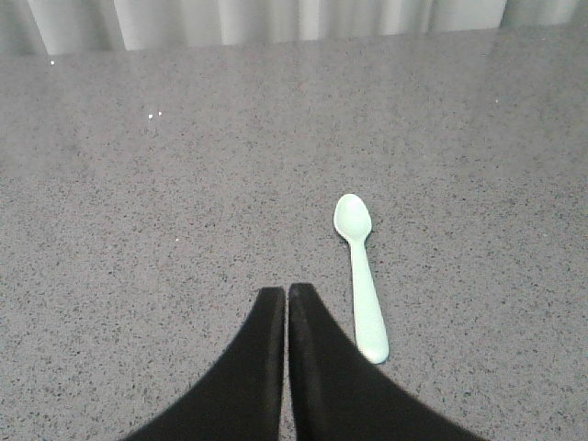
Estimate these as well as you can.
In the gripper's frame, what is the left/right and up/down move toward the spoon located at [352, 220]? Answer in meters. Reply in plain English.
The alignment correction needed for the spoon located at [352, 220] in the tool frame is 0.07 m to the right and 0.09 m down.
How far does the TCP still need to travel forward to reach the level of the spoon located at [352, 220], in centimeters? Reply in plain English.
Along the tool axis, the spoon located at [352, 220] sits beyond the tool tip by 27 cm.
